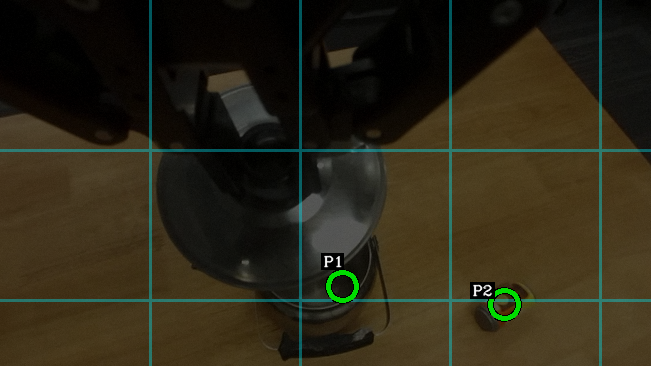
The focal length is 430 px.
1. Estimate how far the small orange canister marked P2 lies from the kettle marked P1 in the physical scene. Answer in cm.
My estimate is 16.2 centimetres.
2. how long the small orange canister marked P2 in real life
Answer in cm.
I'd guess 6.0 centimetres.
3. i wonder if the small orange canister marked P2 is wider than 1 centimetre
Yes.
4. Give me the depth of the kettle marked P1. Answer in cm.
Around 35.5 centimetres.
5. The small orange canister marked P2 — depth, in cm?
40.7 centimetres or so.
